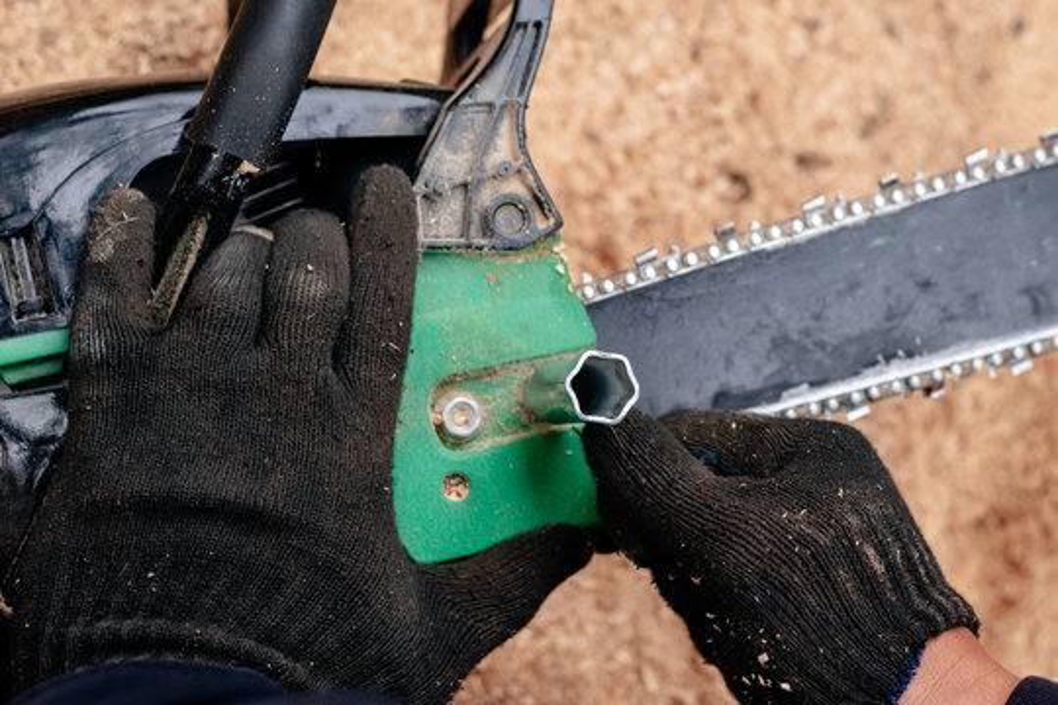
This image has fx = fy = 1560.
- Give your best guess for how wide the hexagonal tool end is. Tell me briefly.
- My estimate is 0.8 inches.
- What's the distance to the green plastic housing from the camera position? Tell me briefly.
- I'd say 20.7 inches.
